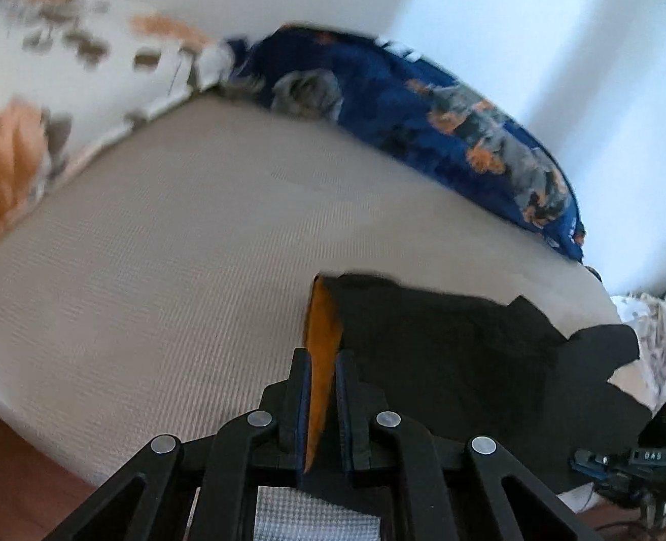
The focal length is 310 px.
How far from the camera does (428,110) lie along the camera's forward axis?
45.9cm

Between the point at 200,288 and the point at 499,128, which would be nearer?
the point at 200,288

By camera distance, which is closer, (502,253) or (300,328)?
(300,328)

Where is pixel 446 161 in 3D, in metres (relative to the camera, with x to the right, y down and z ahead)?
(0.201, -0.192, 0.501)

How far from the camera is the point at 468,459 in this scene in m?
0.061

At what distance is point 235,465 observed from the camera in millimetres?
57

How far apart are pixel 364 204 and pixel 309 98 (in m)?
0.249

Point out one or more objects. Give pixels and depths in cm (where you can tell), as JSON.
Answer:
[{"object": "navy floral blanket", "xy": [422, 106], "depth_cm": 45.7}, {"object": "pale wall", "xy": [523, 10]}, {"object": "beige woven bed", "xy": [158, 263], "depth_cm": 20.8}, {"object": "black pants", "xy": [447, 355]}, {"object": "white floral pillow", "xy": [16, 86]}]

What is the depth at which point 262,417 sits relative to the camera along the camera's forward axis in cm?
7.5

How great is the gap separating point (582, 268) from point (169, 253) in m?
0.939

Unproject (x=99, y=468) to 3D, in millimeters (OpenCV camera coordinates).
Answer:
(-124, 106, 106)

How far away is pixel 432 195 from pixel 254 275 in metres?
0.355

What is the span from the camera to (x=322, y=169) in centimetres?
39.3

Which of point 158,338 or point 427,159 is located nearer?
point 158,338

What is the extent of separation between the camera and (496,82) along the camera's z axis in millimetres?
514

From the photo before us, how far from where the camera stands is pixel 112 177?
0.242m

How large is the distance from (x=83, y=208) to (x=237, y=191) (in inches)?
6.07

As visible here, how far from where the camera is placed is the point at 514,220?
1.848 feet
